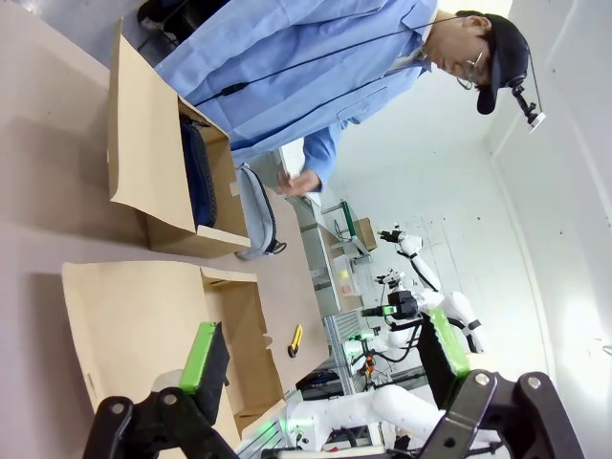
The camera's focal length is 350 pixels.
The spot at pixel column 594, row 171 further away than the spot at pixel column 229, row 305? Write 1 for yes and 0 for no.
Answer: 1
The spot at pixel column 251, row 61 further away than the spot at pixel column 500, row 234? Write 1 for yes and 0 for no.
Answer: 0
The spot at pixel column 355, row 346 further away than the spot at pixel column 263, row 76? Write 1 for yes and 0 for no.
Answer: 1
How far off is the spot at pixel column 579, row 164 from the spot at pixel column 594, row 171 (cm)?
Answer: 18
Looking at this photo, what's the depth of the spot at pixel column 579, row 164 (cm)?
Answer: 189
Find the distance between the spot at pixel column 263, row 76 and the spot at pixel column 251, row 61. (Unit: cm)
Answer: 4
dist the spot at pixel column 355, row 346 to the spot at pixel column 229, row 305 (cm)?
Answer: 164
